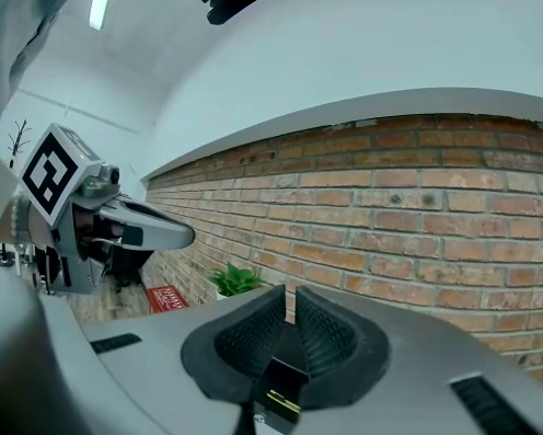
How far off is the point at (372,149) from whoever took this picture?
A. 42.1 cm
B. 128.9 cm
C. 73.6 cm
A

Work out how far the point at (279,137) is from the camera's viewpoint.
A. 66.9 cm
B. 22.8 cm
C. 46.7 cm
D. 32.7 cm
A

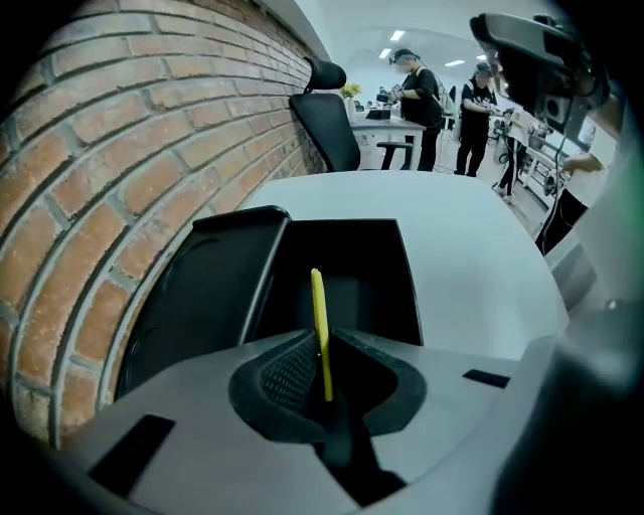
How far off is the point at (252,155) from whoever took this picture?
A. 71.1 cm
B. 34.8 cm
B

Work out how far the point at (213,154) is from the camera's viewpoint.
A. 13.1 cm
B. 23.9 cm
B

